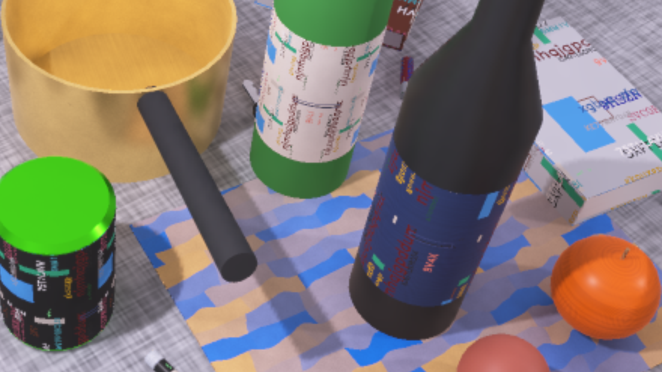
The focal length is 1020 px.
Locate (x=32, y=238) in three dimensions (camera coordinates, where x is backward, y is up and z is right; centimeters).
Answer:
(-56.2, -3.0, -16.7)

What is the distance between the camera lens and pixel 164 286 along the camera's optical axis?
2.260 feet

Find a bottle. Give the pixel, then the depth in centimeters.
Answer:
(459, 146), 55.5 centimeters

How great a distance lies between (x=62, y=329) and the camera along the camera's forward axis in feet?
2.038

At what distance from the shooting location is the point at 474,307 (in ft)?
2.362

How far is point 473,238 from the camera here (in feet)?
2.025

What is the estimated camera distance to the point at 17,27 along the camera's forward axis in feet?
2.454

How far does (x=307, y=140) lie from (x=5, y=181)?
0.712 feet

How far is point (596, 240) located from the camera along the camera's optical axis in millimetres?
700

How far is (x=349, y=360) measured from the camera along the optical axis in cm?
67.5

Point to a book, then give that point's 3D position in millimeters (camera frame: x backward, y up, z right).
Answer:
(598, 131), at (-809, 42, 202)

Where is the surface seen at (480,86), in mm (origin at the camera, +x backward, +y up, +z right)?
(-540, 52, 77)

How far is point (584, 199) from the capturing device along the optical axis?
0.761 metres

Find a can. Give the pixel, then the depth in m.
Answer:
[54, 250], 0.563 m
